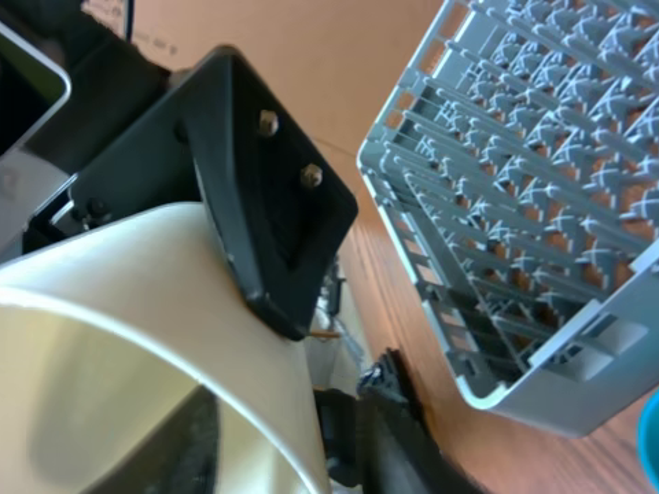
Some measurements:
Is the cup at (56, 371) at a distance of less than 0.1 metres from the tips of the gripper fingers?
Yes.
